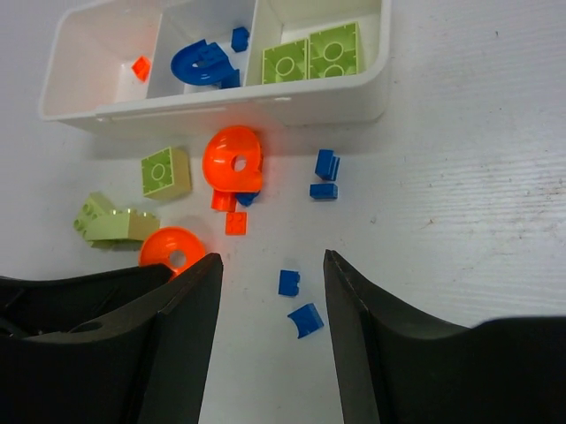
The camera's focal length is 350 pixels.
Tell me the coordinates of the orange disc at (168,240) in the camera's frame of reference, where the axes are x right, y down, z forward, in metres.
(-0.088, 0.020, 0.265)

